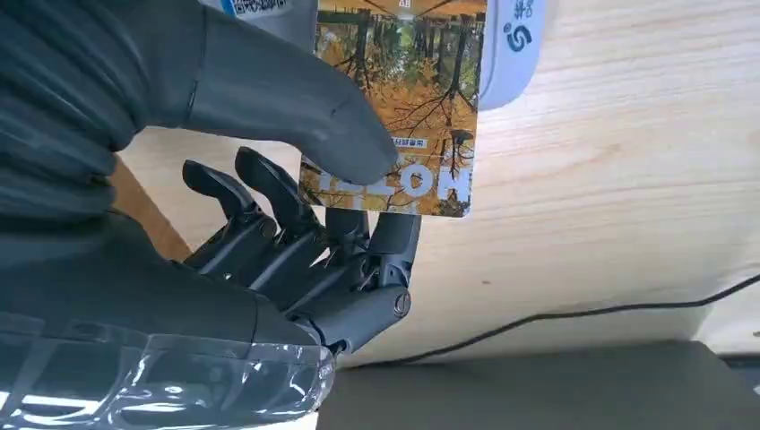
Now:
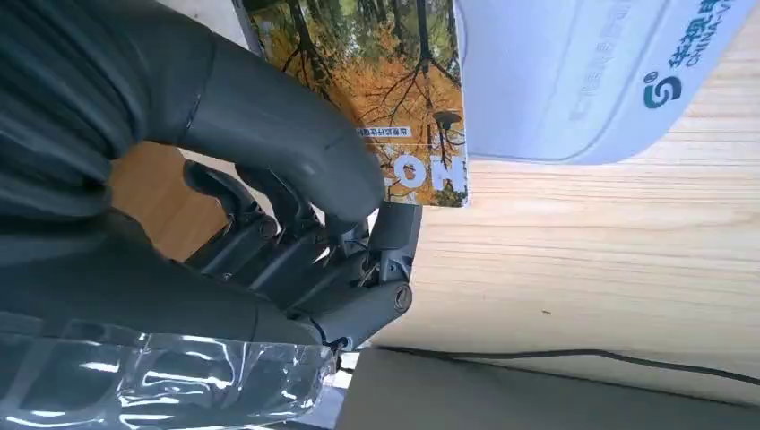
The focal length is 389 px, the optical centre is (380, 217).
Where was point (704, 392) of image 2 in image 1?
[627, 338]
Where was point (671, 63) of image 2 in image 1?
[516, 15]
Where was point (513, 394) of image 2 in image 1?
[474, 380]
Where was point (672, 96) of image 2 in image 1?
[526, 40]
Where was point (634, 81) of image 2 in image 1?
[499, 34]
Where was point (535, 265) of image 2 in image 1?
[467, 231]
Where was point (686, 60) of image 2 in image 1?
[524, 13]
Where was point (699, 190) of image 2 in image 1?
[568, 132]
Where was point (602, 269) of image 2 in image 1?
[520, 223]
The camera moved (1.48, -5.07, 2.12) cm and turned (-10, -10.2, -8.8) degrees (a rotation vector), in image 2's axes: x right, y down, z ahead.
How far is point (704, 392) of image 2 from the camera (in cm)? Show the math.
In image 1: (627, 338)
Lens distortion: small
Corrected for the turn = (627, 338) rotated by (10, 10.2, 8.8) degrees = (702, 322)
Disparity in y = 322 − 392 = -70 px
Pixels from centre = 322 − 217 = 105 px
Depth = (focal length × move down − pixels from centre × move ahead) ÷ disparity = (389 × (-5.07) − 105 × 2.12) ÷ (-70) = (-1972.23 − 222.6) ÷ (-70) = -2194.83 ÷ (-70) = 31.4 cm
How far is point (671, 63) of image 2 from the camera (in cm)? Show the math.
In image 1: (516, 15)
Lens distortion: small
Corrected for the turn = (516, 15) rotated by (10, 10.2, 8.8) degrees = (666, -72)
Disparity in y = -72 − 63 = -135 px
Pixels from centre = -72 − 217 = -289 px
Depth = (focal length × move down − pixels from centre × move ahead) ÷ disparity = (389 × (-5.07) − (-289) × 2.12) ÷ (-135) = (-1972.23 − (-612.68)) ÷ (-135) = -1359.55 ÷ (-135) = 10.1 cm
